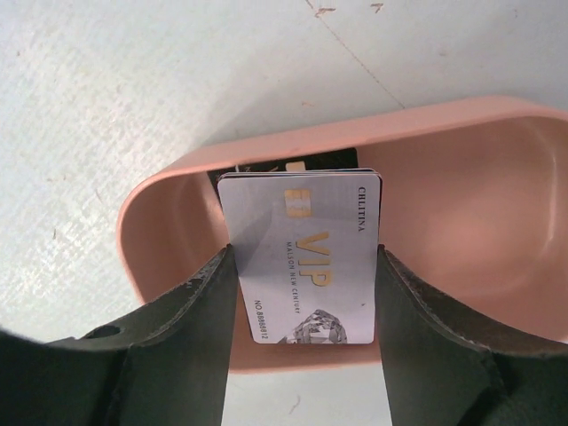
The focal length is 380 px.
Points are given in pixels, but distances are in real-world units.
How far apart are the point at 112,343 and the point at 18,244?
0.21 m

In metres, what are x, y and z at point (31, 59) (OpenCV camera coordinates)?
(-0.114, -0.069, 0.180)

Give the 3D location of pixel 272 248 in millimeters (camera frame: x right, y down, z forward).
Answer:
(-4, 13, 142)

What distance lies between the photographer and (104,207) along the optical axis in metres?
0.21

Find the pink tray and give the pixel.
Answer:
(500, 115)

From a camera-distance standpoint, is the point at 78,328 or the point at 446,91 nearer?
the point at 446,91

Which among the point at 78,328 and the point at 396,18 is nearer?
the point at 396,18

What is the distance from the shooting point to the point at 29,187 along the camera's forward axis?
21.1 centimetres

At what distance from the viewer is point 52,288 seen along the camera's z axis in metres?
0.24

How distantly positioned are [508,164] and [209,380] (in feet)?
0.46

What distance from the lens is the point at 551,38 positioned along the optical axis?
13.7 cm

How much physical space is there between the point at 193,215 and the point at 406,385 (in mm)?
129

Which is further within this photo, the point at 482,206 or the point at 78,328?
the point at 78,328

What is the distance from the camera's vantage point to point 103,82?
178 millimetres

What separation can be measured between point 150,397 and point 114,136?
15.3 cm

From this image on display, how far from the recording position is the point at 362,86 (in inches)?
6.21

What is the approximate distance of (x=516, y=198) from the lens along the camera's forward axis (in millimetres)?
160

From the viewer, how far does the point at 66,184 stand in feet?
0.68

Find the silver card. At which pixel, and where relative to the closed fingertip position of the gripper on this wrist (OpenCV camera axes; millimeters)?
(304, 231), offset (-2, -10, -12)

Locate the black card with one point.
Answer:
[313,162]
